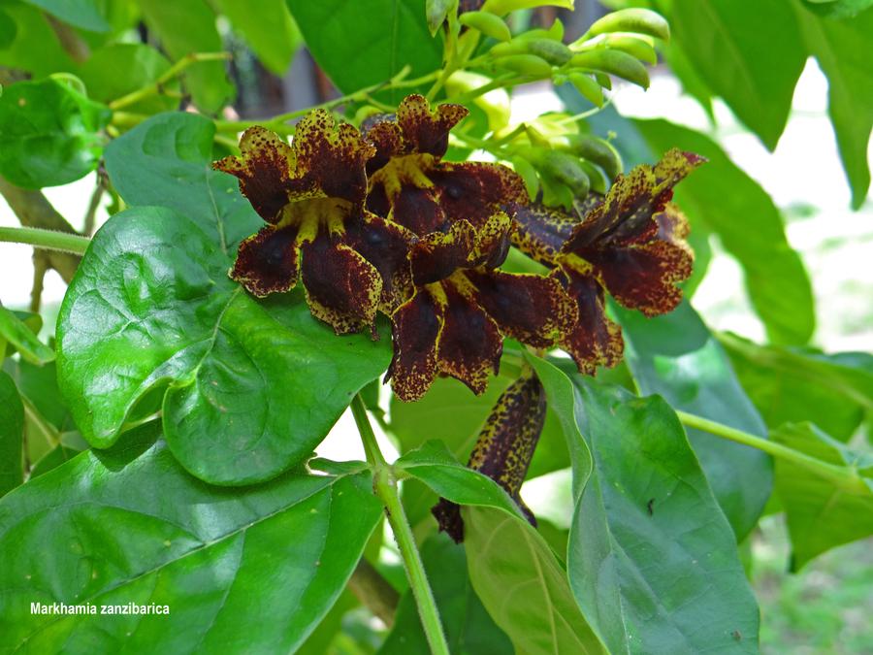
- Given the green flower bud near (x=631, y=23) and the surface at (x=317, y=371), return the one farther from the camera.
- the green flower bud near (x=631, y=23)
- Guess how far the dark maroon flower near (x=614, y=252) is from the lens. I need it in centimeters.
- 37.4 cm
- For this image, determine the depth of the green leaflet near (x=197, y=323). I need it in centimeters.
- 33.4 cm
